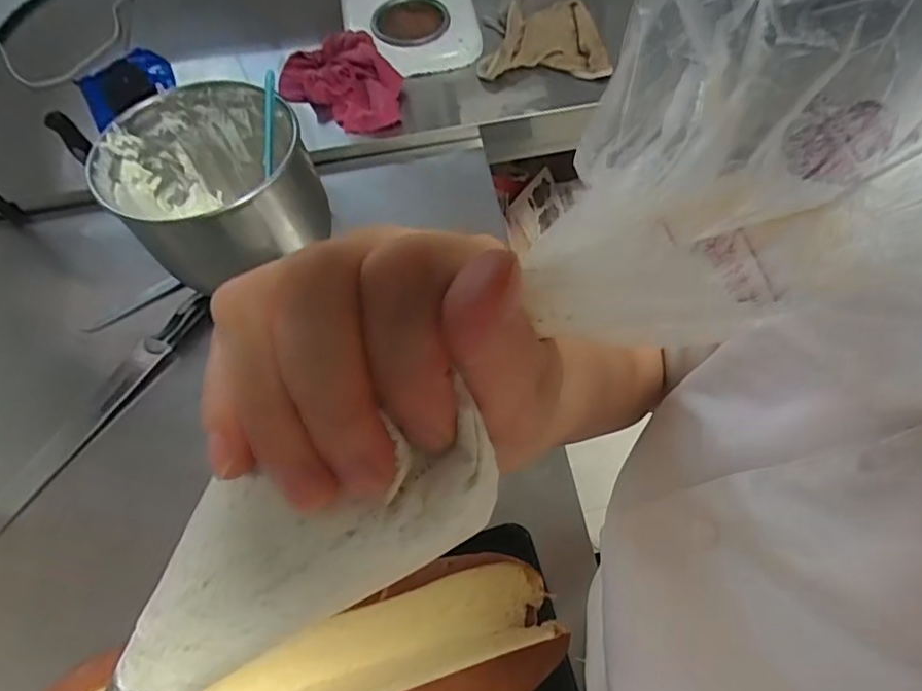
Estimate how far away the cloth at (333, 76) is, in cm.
98.7
